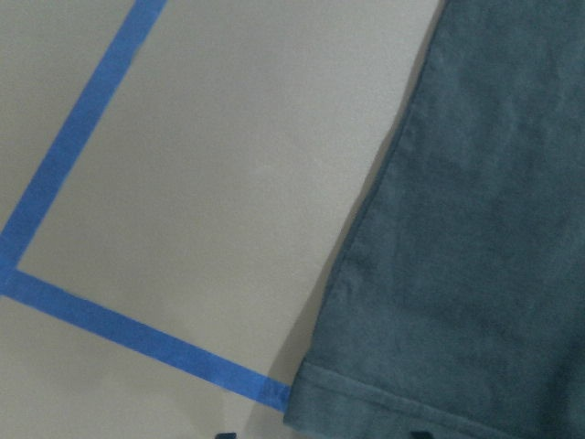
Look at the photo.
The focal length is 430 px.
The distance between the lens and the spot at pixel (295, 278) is 17.6 cm.
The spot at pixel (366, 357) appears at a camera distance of 17.8 cm.
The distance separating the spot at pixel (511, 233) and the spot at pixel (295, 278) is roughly 10.4 cm.
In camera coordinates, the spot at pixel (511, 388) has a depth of 19.2 cm.
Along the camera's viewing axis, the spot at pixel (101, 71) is 16.5 cm out.
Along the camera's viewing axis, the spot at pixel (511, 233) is 19.6 cm out.
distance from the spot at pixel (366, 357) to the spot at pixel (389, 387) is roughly 1.7 cm
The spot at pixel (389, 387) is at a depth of 17.9 cm.
